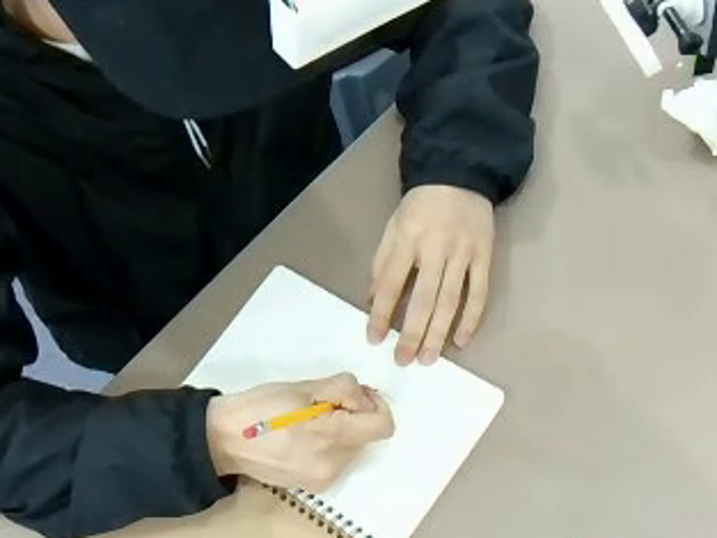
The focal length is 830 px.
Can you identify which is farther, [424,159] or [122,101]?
[424,159]

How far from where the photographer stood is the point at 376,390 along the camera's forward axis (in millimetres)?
550

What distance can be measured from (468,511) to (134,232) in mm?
346

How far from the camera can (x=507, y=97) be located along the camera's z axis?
646mm

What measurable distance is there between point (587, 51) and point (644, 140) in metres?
0.109

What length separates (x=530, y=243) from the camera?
2.055 feet

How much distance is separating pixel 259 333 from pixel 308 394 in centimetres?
10.6

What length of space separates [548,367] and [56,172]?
389mm

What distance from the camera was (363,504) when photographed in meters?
0.545

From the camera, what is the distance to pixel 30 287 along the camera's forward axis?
71.7cm

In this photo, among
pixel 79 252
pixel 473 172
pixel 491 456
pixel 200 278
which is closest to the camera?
pixel 491 456

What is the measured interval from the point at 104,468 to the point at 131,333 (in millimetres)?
273

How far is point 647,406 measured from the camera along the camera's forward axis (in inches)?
21.52

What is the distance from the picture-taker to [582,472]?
53.3 centimetres

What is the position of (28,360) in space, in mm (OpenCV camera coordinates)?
(-261, 71, 620)

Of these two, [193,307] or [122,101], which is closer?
[122,101]

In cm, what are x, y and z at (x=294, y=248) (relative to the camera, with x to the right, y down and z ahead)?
(-5.1, -1.7, 66.3)

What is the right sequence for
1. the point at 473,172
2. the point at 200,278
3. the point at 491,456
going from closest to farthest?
the point at 491,456 < the point at 473,172 < the point at 200,278

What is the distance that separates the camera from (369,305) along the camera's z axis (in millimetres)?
623

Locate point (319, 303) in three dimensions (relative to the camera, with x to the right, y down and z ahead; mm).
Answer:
(-29, 26, 630)

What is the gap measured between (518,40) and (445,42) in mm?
63

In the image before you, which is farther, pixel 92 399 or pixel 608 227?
pixel 608 227

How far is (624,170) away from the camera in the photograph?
25.32 inches
